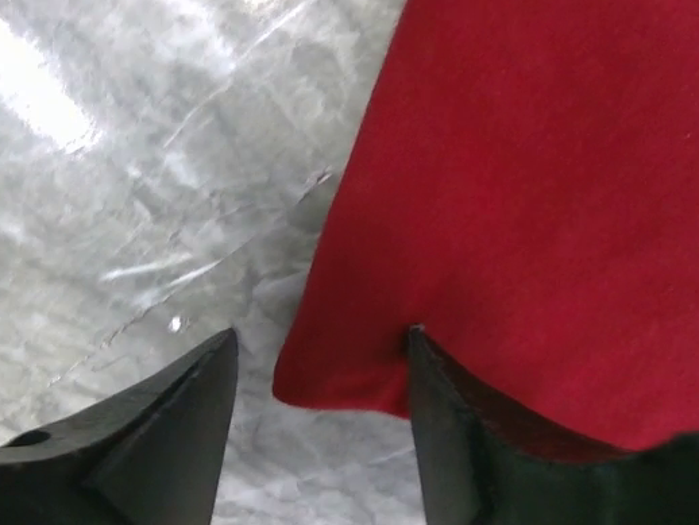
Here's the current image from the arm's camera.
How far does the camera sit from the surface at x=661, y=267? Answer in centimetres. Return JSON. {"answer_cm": 15.0}
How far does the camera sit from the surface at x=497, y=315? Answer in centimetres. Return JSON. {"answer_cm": 15.1}
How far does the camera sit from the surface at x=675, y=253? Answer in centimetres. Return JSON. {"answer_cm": 14.9}
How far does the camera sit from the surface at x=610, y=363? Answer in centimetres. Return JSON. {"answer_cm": 16.0}
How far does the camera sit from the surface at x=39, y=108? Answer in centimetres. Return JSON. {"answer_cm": 12.2}
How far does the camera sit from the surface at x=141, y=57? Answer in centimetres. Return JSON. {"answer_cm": 12.2}
